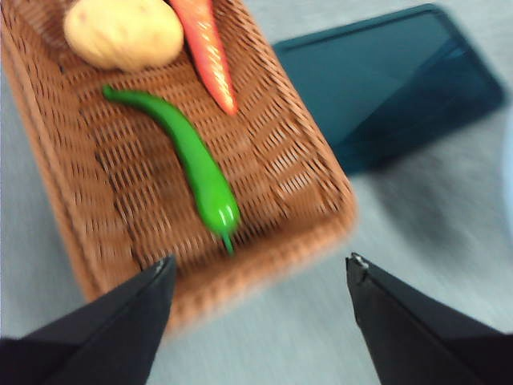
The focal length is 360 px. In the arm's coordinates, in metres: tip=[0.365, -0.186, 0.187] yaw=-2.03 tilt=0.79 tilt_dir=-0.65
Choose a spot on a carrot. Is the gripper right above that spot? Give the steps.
Carrot: at (208, 47)
Where the gripper would land: (223, 315)
Gap right in the image ≈ -0.026 m
Gap up in the image ≈ 0.217 m
Image right, in the arm's axes = (cos(yaw), sin(yaw)) = (cos(-2.03), sin(-2.03)) = (-0.443, -0.896)
Image up, in the arm's axes = (-sin(yaw), cos(yaw)) = (0.896, -0.443)
Move = gap right × image right + gap up × image up = -0.026 × (-0.443, -0.896) + 0.217 × (0.896, -0.443) = (0.206, -0.073) m
New position = tip + move = (0.365, -0.186) + (0.206, -0.073) = (0.571, -0.259) m
Length of the move = √(0.206² + (-0.073)²) = 0.219 m
Lined up (within 0.02 m)? 0.219 ≥ 0.02, so no
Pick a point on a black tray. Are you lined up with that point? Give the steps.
Black tray: at (384, 79)
Where the gripper would land: (223, 315)
Gap right in the image ≈ 0.171 m
Gap up in the image ≈ 0.253 m
Image right, in the arm's axes = (cos(yaw), sin(yaw)) = (cos(-2.03), sin(-2.03)) = (-0.443, -0.896)
Image up, in the arm's axes = (-sin(yaw), cos(yaw)) = (0.896, -0.443)
Move = gap right × image right + gap up × image up = 0.171 × (-0.443, -0.896) + 0.253 × (0.896, -0.443) = (0.151, -0.265) m
New position = tip + move = (0.365, -0.186) + (0.151, -0.265) = (0.516, -0.451) m
Length of the move = √(0.151² + (-0.265)²) = 0.305 m
Lined up (within 0.02 m)? 0.305 ≥ 0.02, so no
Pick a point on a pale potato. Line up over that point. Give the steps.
Pale potato: at (125, 33)
Where the gripper would land: (223, 315)
Gap right in the image ≈ -0.091 m
Gap up in the image ≈ 0.204 m
Image right, in the arm's axes = (cos(yaw), sin(yaw)) = (cos(-2.03), sin(-2.03)) = (-0.443, -0.896)
Image up, in the arm's axes = (-sin(yaw), cos(yaw)) = (0.896, -0.443)
Move = gap right × image right + gap up × image up = -0.091 × (-0.443, -0.896) + 0.204 × (0.896, -0.443) = (0.223, -0.009) m
New position = tip + move = (0.365, -0.186) + (0.223, -0.009) = (0.588, -0.195) m
Length of the move = √(0.223² + (-0.009)²) = 0.223 m
Lined up to begin with (within 0.02 m)? 0.223 ≥ 0.02, so no
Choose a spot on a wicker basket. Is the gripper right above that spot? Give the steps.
Wicker basket: at (313, 188)
Where the gripper would land: (223, 315)
Gap right in the image ≈ 0.065 m
Gap up in the image ≈ 0.095 m
Image right, in the arm's axes = (cos(yaw), sin(yaw)) = (cos(-2.03), sin(-2.03)) = (-0.443, -0.896)
Image up, in the arm's axes = (-sin(yaw), cos(yaw)) = (0.896, -0.443)
Move = gap right × image right + gap up × image up = 0.065 × (-0.443, -0.896) + 0.095 × (0.896, -0.443) = (0.056, -0.100) m
New position = tip + move = (0.365, -0.186) + (0.056, -0.100) = (0.421, -0.286) m
Length of the move = √(0.056² + (-0.100)²) = 0.115 m
Lined up (within 0.02 m)? 0.115 ≥ 0.02, so no
